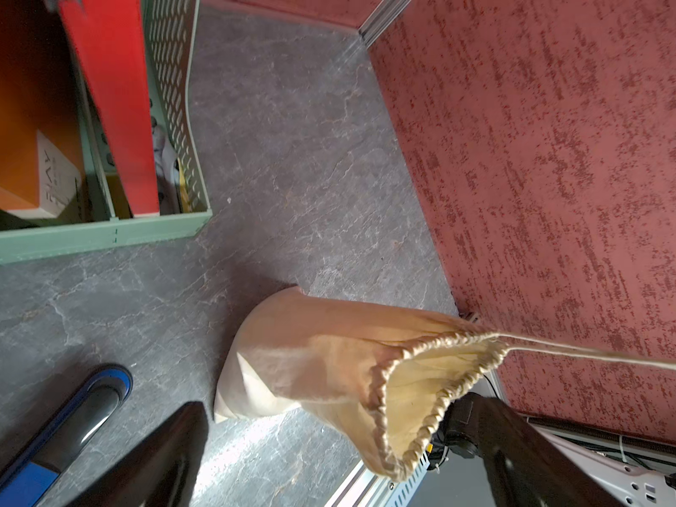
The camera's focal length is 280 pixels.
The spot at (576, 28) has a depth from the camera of 467 mm.
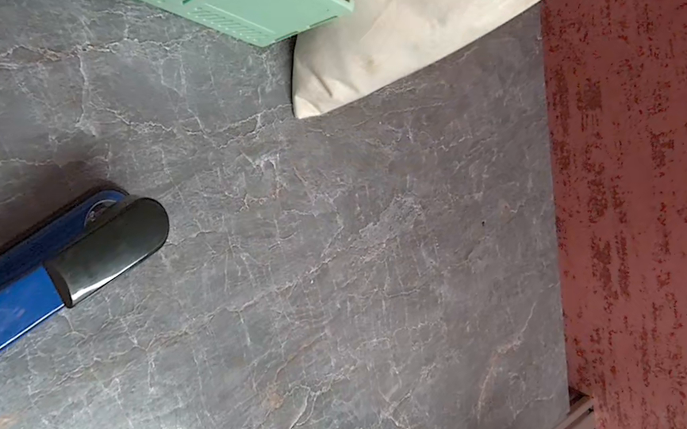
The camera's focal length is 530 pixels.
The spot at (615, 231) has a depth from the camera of 816 mm.
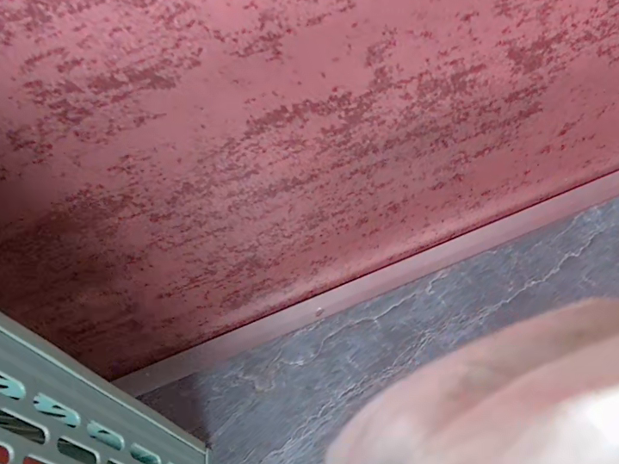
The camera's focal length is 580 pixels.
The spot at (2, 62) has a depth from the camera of 290 mm.
